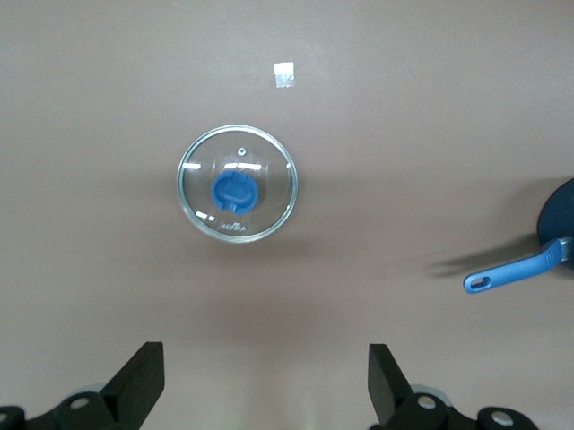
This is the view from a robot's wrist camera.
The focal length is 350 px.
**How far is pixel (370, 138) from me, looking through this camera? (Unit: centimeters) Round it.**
It's about 50 centimeters away.

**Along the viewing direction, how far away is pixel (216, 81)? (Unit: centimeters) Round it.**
Pixel (216, 81) sits about 46 centimeters away.

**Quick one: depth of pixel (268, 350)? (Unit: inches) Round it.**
Its depth is about 23 inches.

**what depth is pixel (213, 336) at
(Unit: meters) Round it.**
Estimated at 0.58 meters.

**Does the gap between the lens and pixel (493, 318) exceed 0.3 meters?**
Yes.

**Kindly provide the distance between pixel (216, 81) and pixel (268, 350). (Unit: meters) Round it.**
I'd say 0.43 meters.

